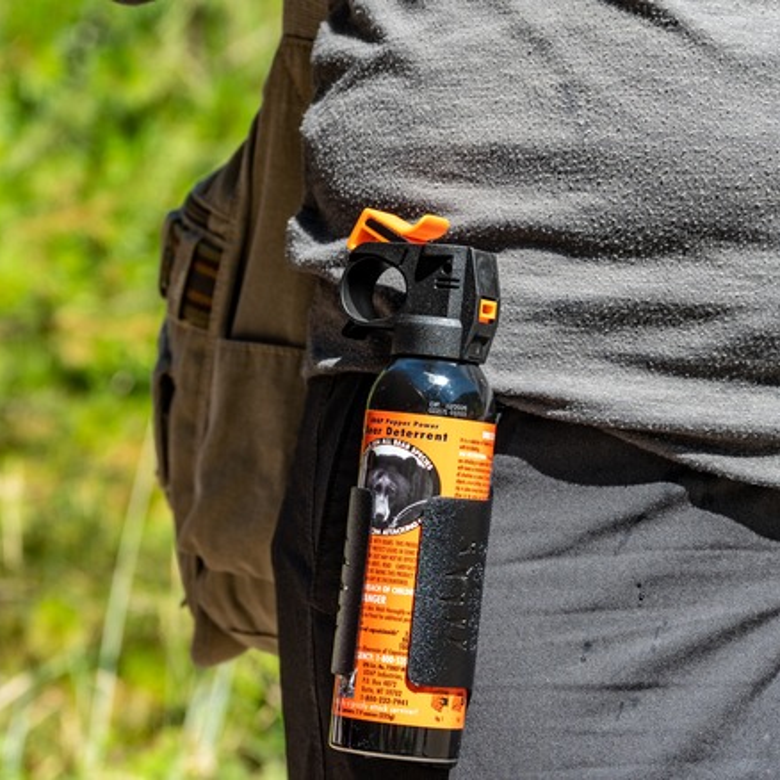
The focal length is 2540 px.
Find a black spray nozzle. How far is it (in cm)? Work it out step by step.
Position in the image: (428, 298)
Endpoints: (342, 276), (495, 316)
Size in the image = sqrt((495 - 342)^2 + (316 - 276)^2) = 158 px
Actual size ≈ 6.5 cm
Distance = focal length * actual size / size in the image = 2540 * 6.5 / 158 = 104.5 cm
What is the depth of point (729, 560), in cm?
105.1
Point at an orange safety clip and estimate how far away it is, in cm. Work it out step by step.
Position in the image: (396, 228)
Endpoints: (353, 230), (447, 228)
Size in the image = sqrt((447 - 353)^2 + (230 - 228)^2) = 94 px
Actual size ≈ 3.9 cm
Distance = focal length * actual size / size in the image = 2540 * 3.9 / 94 = 105.4 cm
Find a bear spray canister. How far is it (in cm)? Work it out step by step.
Position in the image: (415, 494)
Endpoints: (405, 755), (426, 216)
Size in the image = sqrt((426 - 405)^2 + (755 - 216)^2) = 539 px
Actual size ≈ 22.1 cm
Distance = focal length * actual size / size in the image = 2540 * 22.1 / 539 = 104.1 cm
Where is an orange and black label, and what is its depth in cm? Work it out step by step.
Position in the image: (394, 558)
Endpoints: (383, 722), (426, 415)
Size in the image = sqrt((426 - 383)^2 + (722 - 415)^2) = 310 px
Actual size ≈ 12.6 cm
Distance = focal length * actual size / size in the image = 2540 * 12.6 / 310 = 103.2 cm
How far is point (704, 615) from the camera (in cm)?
104.8
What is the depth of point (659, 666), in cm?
104.7
